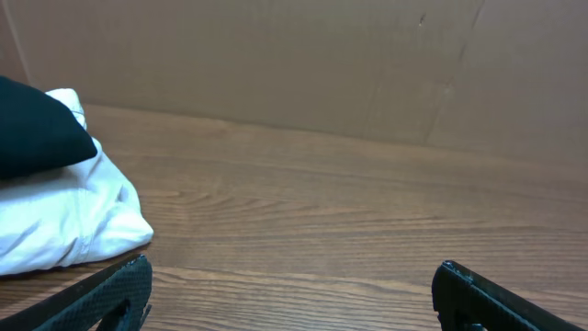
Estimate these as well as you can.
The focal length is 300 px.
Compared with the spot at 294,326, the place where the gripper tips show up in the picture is higher.
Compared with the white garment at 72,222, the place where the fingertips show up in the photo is lower.
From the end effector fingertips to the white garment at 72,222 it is 9.6 in.
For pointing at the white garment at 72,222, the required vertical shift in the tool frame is down.
